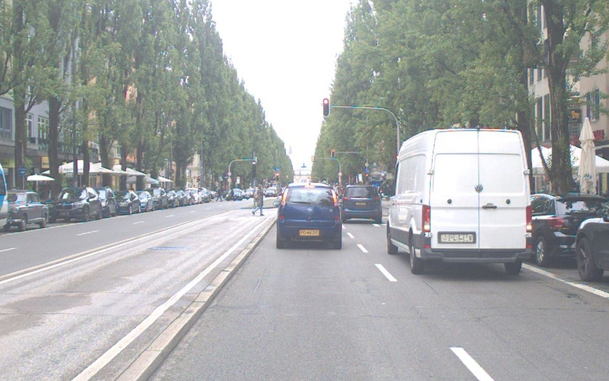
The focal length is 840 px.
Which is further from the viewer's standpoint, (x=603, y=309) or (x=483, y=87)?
(x=483, y=87)

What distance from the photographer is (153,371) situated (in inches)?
265

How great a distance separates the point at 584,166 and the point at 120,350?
32.0 m

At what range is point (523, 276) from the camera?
14855 mm

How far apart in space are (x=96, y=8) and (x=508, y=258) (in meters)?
54.7

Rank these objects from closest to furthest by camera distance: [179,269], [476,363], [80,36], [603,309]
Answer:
[476,363]
[603,309]
[179,269]
[80,36]

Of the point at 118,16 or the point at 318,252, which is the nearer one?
the point at 318,252

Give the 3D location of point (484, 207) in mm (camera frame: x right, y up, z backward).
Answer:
(3085, -272, -14229)

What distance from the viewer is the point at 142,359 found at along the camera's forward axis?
7.10 m

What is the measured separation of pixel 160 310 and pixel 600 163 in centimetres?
3278

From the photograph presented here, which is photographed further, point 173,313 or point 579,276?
point 579,276

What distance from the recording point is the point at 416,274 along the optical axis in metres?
15.0

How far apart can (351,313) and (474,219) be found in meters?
4.69

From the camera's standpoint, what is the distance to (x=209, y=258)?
1695 centimetres

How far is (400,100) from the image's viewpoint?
66.3 meters

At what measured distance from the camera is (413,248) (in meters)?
15.8

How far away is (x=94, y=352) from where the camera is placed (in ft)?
24.2

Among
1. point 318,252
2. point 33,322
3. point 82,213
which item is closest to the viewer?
point 33,322

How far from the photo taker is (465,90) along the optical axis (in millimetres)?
38111

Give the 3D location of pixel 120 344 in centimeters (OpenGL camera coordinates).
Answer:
(-166, -133, -762)

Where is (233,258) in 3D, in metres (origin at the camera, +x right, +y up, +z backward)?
(-1.42, -1.30, -16.84)

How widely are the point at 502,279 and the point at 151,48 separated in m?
66.8

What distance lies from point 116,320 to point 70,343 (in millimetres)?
1269
